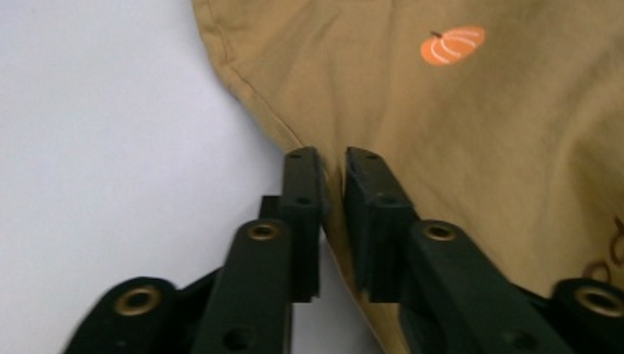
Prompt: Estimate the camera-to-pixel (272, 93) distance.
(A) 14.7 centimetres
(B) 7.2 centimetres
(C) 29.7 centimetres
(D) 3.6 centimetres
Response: (A) 14.7 centimetres

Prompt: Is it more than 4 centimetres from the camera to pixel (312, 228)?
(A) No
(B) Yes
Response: (B) Yes

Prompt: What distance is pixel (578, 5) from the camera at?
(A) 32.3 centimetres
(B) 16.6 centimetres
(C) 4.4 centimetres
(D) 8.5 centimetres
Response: (B) 16.6 centimetres

